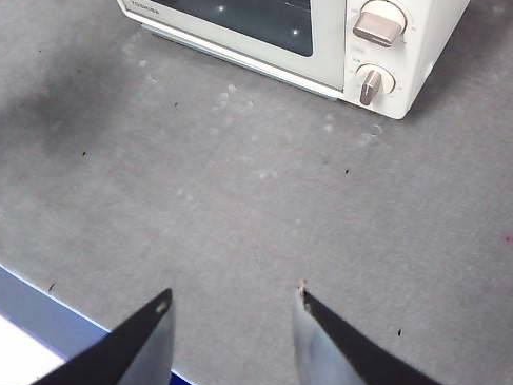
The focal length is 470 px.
In the image from the wrist camera, what shift lines the gripper up on the oven seen at [311, 12]?
right 6.7 cm and up 8.2 cm
